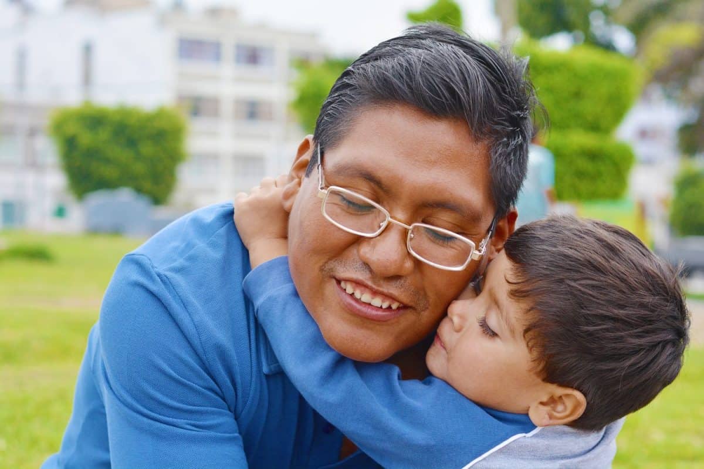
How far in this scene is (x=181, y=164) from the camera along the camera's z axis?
34031 mm

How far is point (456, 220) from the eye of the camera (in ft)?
6.81

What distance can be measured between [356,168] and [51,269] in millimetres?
12208

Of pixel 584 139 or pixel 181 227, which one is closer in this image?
pixel 181 227

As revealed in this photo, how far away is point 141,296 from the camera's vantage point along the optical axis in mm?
2010

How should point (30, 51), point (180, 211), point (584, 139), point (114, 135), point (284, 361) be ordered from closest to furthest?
point (284, 361) < point (584, 139) < point (180, 211) < point (114, 135) < point (30, 51)

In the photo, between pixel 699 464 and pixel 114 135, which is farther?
pixel 114 135

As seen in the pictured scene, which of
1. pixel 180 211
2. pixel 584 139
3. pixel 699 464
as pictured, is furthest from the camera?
pixel 180 211

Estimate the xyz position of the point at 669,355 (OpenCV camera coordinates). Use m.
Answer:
(0.85, 0.32, 2.13)

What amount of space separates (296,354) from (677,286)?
1045 mm

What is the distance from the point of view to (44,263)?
13.8 m

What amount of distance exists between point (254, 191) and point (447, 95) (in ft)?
2.43

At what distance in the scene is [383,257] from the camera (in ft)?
6.56

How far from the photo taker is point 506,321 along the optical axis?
2162mm

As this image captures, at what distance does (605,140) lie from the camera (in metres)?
15.5

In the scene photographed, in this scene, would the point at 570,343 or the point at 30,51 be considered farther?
the point at 30,51

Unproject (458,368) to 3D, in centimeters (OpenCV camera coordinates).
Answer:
(29, 37, 218)

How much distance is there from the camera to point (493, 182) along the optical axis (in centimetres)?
211

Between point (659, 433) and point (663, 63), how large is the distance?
19.1 m

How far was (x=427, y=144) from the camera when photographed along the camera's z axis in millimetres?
1991

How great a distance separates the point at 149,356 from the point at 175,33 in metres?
45.7

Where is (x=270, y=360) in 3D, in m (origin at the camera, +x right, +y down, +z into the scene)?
(-0.22, 0.33, 2.13)

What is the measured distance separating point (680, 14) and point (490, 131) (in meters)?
25.8
